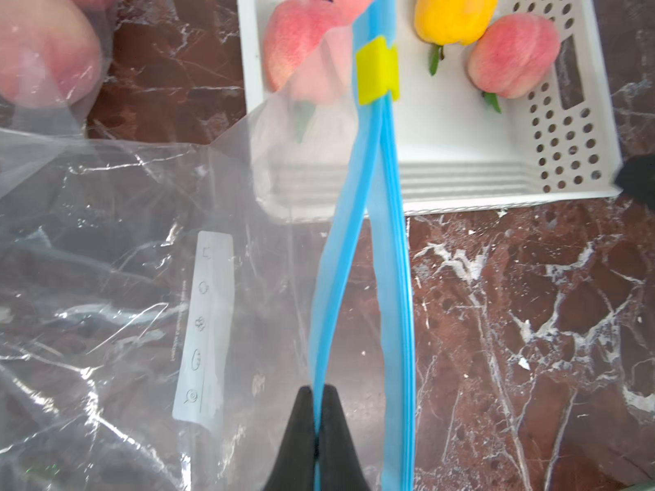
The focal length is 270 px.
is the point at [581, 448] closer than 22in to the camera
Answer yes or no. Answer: yes
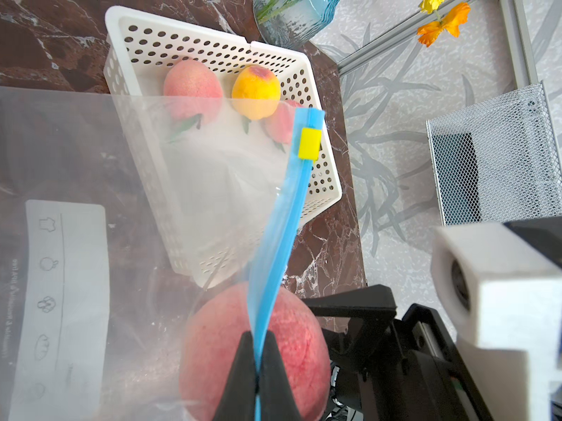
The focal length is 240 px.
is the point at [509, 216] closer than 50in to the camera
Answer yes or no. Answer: yes
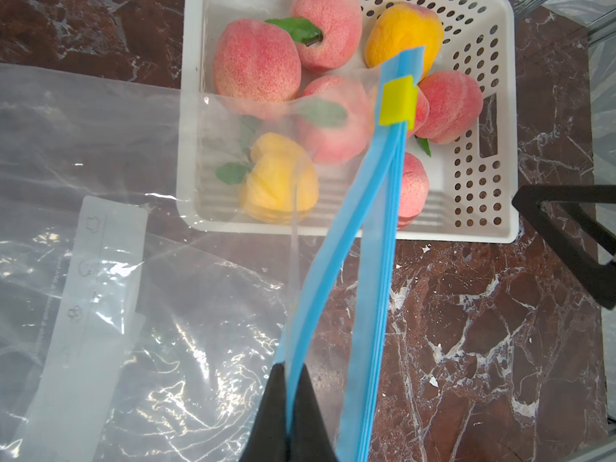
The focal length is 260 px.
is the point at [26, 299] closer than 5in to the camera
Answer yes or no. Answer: no
